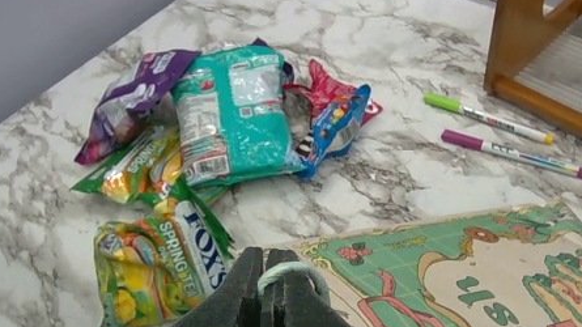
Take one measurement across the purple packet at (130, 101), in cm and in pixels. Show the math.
Real span ≈ 16.4 cm
Edges: (84, 164), (167, 52)
Span in the image = √((167 − 84)² + (164 − 52)²) = 139 px
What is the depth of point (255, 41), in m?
0.680
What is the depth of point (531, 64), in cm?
58.7
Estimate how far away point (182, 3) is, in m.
0.786
